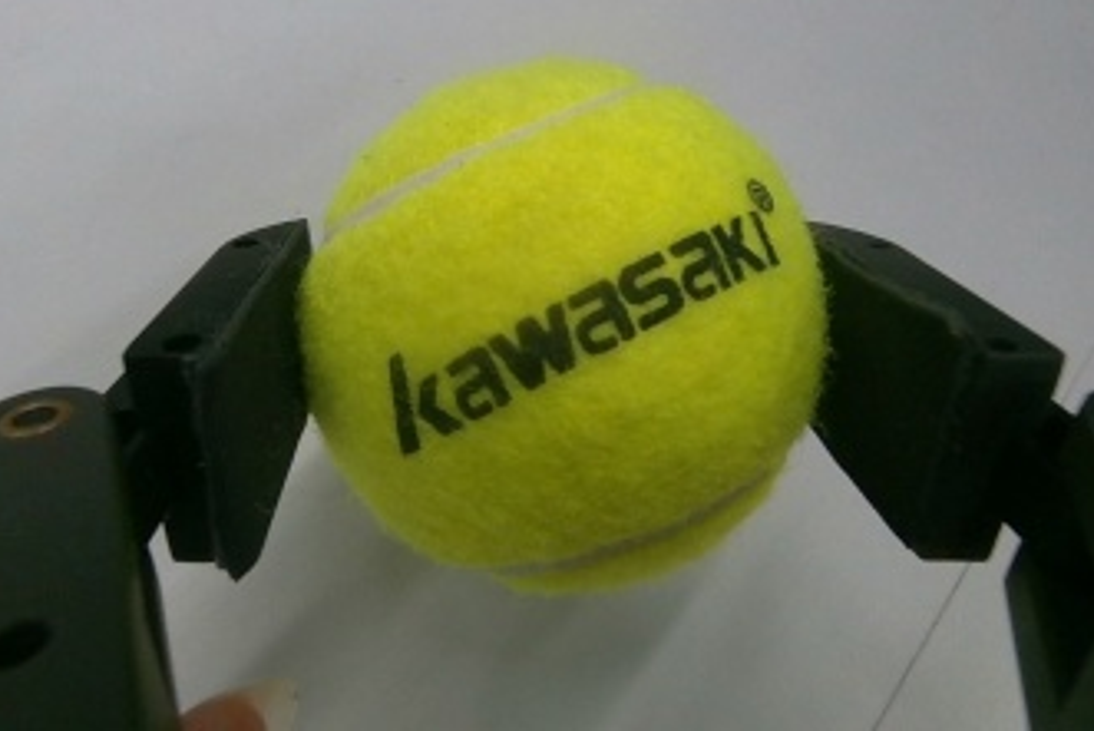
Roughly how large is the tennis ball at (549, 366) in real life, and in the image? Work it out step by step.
True span ≈ 6.1 cm
Edges: (479, 568), (649, 85)
Apparent span = √((649 − 479)² + (568 − 85)²) = 512 px
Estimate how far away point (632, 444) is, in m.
0.08
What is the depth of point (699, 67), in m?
0.19
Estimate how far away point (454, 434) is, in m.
0.08
